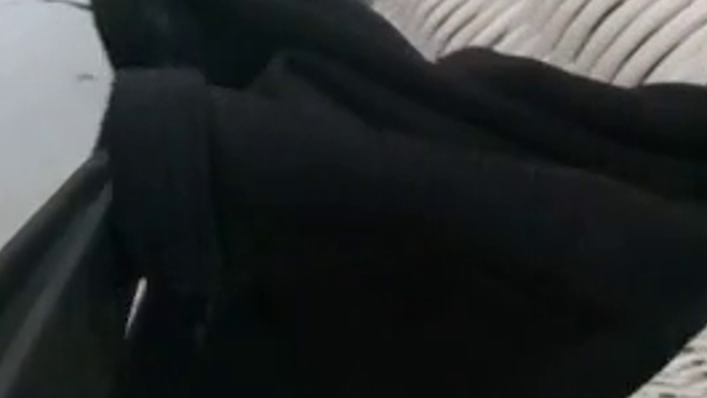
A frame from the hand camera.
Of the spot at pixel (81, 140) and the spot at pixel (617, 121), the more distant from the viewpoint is the spot at pixel (81, 140).
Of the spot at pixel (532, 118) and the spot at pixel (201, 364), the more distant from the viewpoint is the spot at pixel (201, 364).
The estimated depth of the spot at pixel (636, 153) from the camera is 14.4 cm.
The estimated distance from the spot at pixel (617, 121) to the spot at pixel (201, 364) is 9.0 cm.
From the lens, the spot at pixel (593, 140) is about 14.4 cm away.
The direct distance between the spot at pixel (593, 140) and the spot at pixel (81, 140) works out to 54.9 cm.
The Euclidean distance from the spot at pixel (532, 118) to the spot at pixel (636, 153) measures 1.9 cm.
